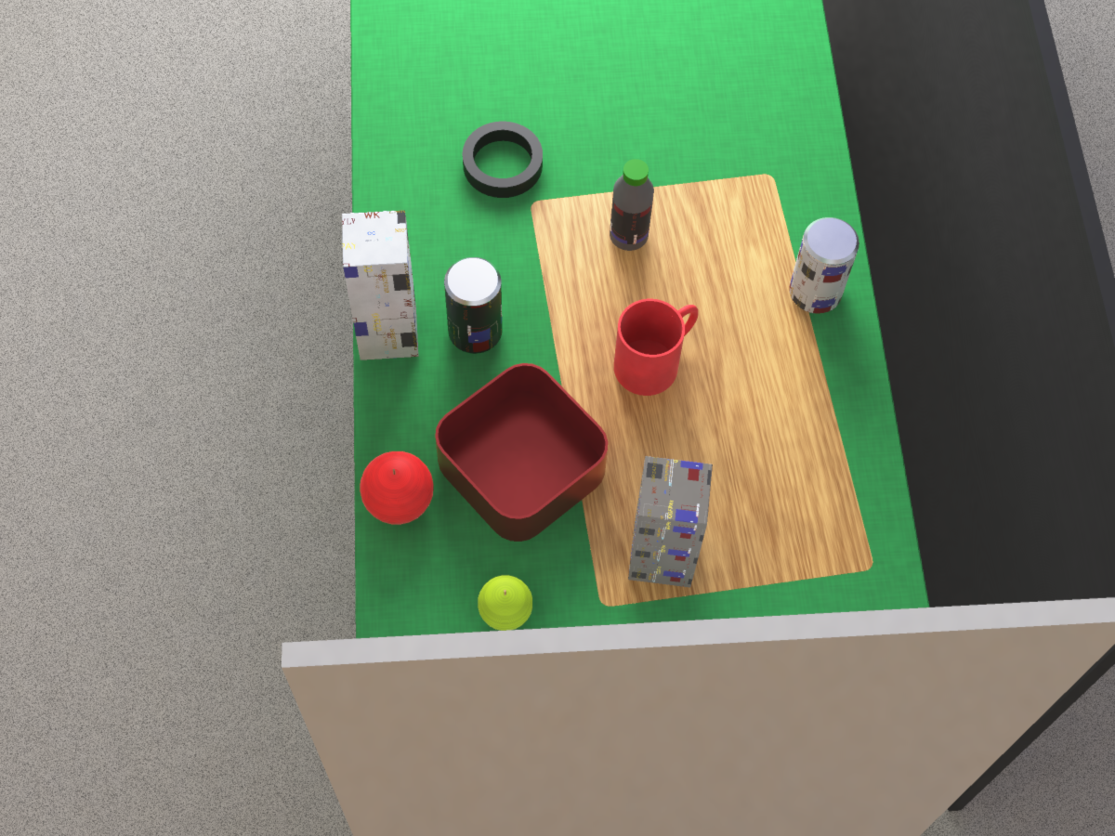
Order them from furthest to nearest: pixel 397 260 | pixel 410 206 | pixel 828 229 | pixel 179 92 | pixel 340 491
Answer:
pixel 179 92 → pixel 340 491 → pixel 410 206 → pixel 828 229 → pixel 397 260

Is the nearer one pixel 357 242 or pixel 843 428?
pixel 357 242

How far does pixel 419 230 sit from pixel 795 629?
0.951m

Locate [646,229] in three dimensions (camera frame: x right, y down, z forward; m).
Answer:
(0.110, -0.234, 2.010)

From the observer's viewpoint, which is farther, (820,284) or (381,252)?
(820,284)

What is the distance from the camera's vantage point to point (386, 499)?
180.4 centimetres

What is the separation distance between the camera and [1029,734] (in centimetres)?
216.9

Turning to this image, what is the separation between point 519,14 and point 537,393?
1.918 feet

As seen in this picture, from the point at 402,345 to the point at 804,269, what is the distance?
1.601 feet

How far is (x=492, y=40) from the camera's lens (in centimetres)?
218.2

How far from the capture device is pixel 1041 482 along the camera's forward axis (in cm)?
206.7

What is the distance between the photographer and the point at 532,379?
75.27 inches

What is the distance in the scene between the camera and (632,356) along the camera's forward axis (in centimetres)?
187.1

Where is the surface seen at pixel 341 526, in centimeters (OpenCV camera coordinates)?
(-36.9, 18.5, 276.7)

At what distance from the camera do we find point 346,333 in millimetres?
2937

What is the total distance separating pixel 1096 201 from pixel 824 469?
1.473m

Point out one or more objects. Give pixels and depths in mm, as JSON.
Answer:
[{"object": "mug", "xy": [650, 337], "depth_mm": 1969}, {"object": "bin", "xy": [521, 451], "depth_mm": 1904}]

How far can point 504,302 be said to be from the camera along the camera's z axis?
1999 millimetres
